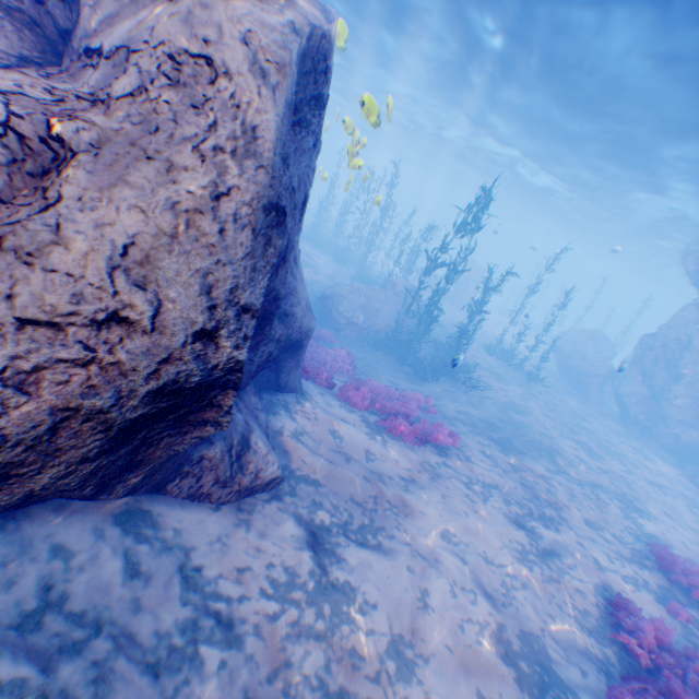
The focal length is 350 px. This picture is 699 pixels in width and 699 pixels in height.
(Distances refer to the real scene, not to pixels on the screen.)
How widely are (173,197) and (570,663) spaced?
27.0 feet

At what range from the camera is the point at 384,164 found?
66562 mm

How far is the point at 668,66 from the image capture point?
1170cm

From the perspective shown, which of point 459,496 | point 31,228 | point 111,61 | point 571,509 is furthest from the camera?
point 571,509

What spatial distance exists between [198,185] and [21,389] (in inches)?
75.7

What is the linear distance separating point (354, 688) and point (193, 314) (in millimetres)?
4507

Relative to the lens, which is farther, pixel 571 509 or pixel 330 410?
pixel 571 509

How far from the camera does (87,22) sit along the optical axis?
3748 millimetres

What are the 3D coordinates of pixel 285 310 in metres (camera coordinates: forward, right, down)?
(6.54, -1.19, -0.72)

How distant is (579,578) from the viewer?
7250mm

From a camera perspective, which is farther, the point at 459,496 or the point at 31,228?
the point at 459,496

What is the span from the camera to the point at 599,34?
38.7 ft

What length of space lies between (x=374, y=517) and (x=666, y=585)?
783cm

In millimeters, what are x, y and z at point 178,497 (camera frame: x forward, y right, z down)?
(4375, -2140, 1853)

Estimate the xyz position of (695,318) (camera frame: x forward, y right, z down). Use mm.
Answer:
(19047, 18839, -1696)

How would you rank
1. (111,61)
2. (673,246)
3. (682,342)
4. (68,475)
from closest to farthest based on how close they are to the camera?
(68,475) → (111,61) → (682,342) → (673,246)

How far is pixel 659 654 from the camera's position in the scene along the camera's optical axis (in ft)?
19.3

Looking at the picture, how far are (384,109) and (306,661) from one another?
125 feet

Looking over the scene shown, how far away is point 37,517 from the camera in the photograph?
10.3 ft

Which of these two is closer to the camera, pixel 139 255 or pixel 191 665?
pixel 139 255

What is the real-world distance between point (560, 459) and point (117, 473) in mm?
13601

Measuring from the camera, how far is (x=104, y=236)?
99.7 inches

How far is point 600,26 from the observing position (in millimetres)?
11461
